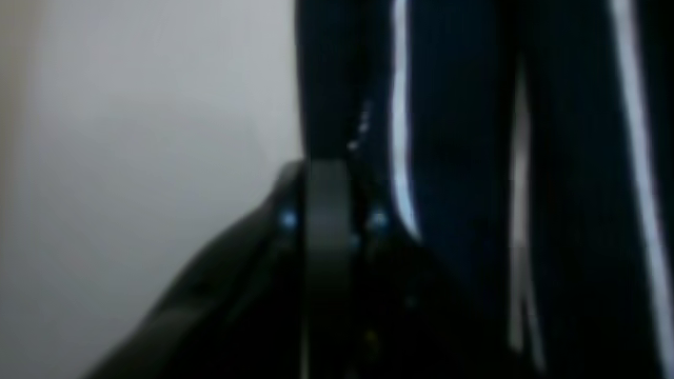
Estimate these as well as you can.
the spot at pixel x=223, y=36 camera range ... 15.0 centimetres.
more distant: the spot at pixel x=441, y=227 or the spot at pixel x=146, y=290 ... The spot at pixel x=146, y=290.
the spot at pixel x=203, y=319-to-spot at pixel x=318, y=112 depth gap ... 6.7 centimetres.
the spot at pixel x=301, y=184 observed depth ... 10.2 centimetres.
